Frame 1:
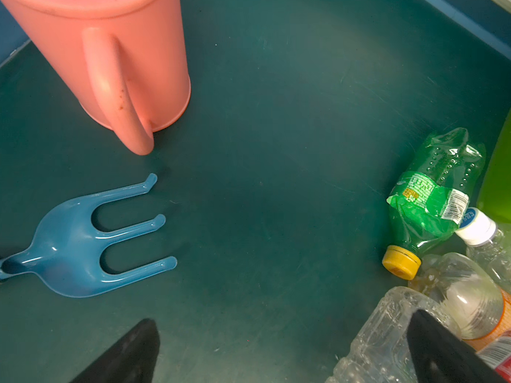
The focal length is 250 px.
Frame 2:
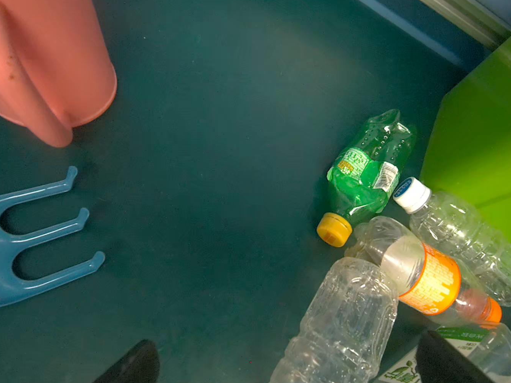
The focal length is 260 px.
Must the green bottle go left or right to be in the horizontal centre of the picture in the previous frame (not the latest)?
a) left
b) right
a
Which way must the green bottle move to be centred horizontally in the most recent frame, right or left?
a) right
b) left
b
